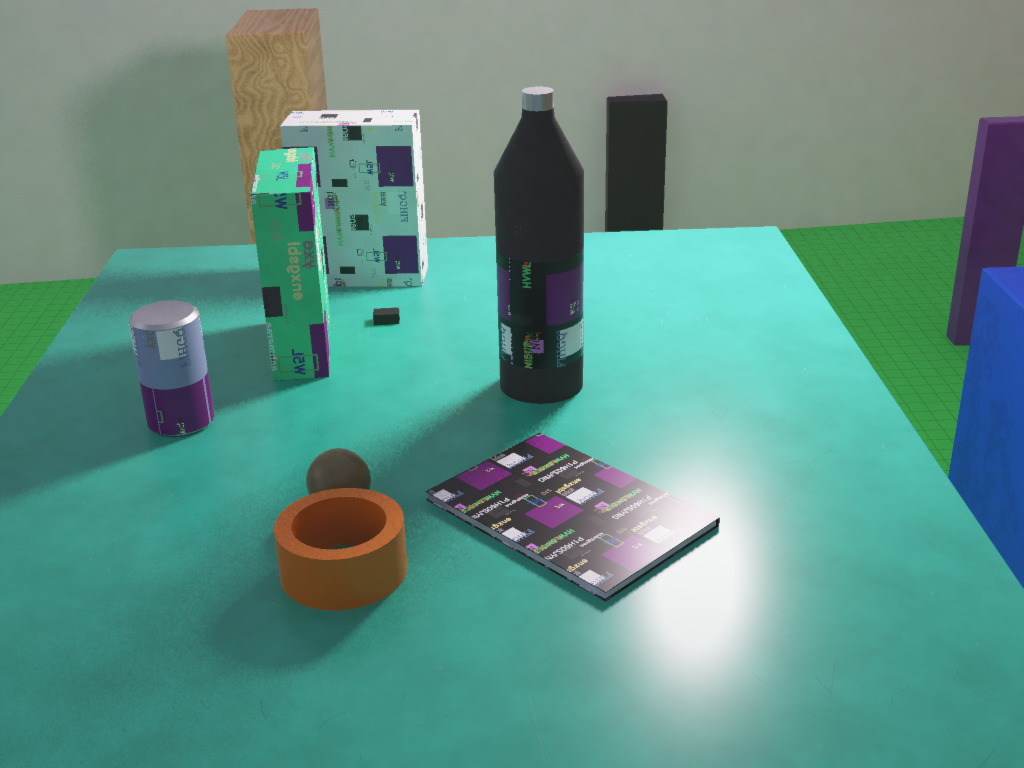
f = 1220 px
closer to camera (the box at (367, 193) vs point (857, 218)): box at (367, 193)
the can at (172, 368) depth from viewpoint (metres): 1.17
distance between the box at (367, 193) and the can at (172, 368) (metres): 0.41
estimated depth of the block at (386, 316) (metres): 1.43
depth of point (590, 121) (metres): 3.90
point (527, 207) camera range (metres): 1.16
point (391, 171) distance from lens (metres): 1.47
